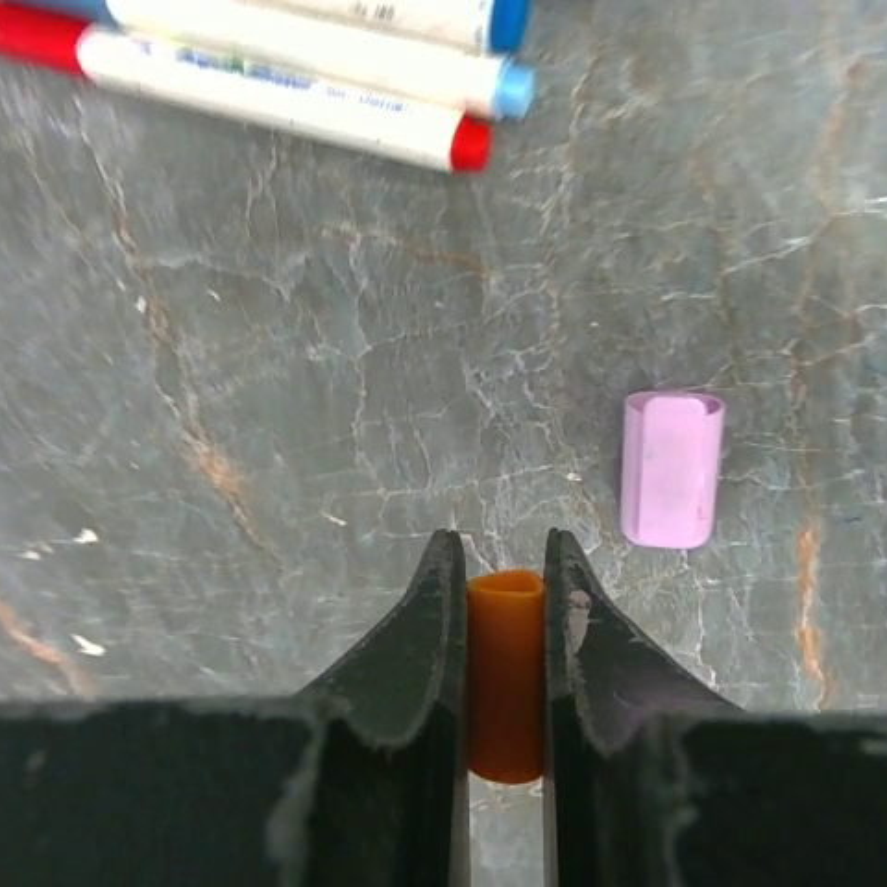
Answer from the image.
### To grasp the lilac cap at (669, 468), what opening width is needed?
In reality, the lilac cap at (669, 468) is 0.9 in wide.

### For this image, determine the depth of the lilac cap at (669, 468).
Along the camera's viewing axis, the lilac cap at (669, 468) is 7.5 in out.

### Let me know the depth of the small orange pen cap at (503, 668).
The small orange pen cap at (503, 668) appears at a camera distance of 4.2 in.

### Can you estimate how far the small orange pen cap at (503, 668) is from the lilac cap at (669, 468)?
The direct distance between the lilac cap at (669, 468) and the small orange pen cap at (503, 668) works out to 3.7 in.

